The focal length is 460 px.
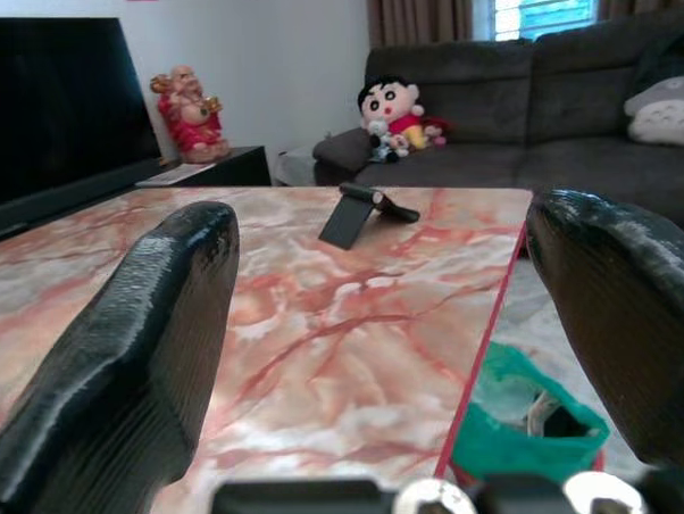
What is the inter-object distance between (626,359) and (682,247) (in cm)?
1.9

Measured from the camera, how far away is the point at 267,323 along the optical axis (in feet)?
1.458

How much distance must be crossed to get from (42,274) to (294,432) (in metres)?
0.533

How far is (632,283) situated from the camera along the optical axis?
66mm

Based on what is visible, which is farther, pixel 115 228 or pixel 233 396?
pixel 115 228

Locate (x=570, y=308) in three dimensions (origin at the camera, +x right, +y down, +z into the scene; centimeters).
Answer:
(4.2, 0.9, 8.4)

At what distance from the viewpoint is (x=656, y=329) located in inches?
2.47

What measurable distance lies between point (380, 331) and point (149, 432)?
351 mm

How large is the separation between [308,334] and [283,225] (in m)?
0.306

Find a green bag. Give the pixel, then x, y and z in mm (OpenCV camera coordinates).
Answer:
(525, 421), at (335, 300, 844)

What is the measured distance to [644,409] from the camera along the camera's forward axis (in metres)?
0.069

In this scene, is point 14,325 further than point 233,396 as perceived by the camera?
Yes

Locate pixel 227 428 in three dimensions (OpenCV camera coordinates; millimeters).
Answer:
(-80, 120, 324)

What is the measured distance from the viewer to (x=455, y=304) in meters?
0.427

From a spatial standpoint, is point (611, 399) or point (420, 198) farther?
point (420, 198)

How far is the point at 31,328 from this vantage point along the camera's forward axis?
50.9 cm

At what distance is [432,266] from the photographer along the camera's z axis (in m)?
0.502

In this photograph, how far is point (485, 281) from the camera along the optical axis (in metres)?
0.458
